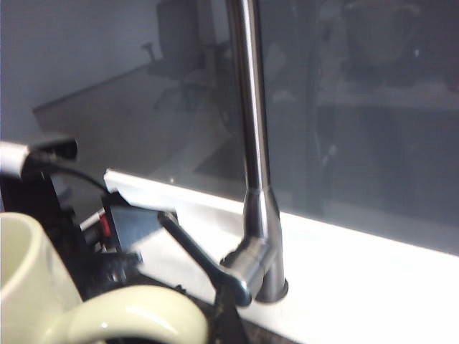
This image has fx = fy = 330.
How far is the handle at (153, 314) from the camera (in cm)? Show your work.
Real span ≈ 3.5 cm
Opposite edges: (63, 314), (203, 314)
Span in pixels = 203 - 63 = 140 px
Distance = focal length · real span / span in pixels = 330 · 3.5 / 140 = 8.2 cm
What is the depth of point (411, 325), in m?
0.324
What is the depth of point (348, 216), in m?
0.373
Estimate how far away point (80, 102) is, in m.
0.515
